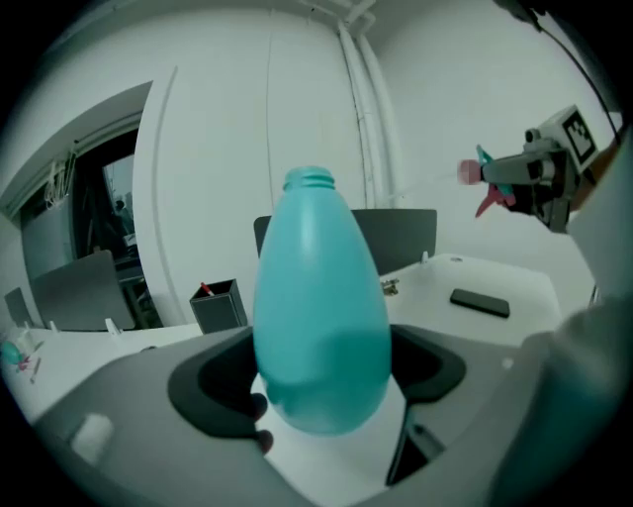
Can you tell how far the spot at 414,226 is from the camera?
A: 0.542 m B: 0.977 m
A
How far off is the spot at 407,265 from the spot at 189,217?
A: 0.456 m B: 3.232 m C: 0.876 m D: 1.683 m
C
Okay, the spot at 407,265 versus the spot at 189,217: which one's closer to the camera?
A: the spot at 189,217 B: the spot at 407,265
A
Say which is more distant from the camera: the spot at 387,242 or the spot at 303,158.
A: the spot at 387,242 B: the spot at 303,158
B
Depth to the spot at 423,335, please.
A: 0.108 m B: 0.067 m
B
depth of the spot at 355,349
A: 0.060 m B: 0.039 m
A
